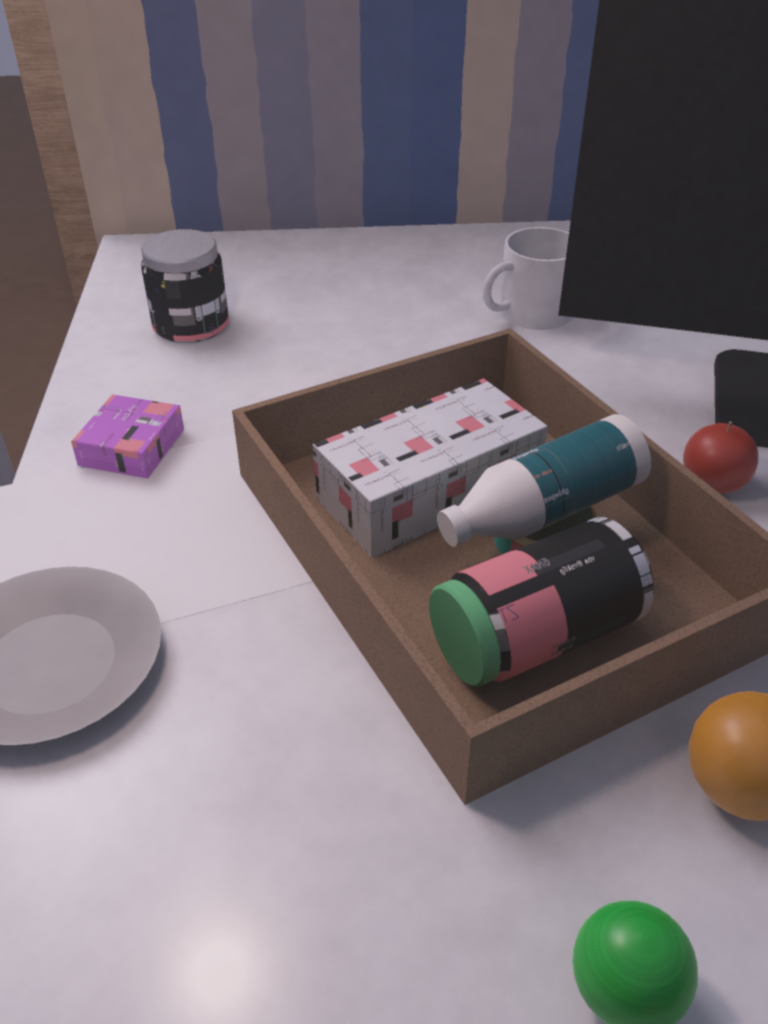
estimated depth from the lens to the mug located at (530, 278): 1062mm
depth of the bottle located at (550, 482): 740mm
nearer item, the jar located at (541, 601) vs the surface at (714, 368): the jar located at (541, 601)
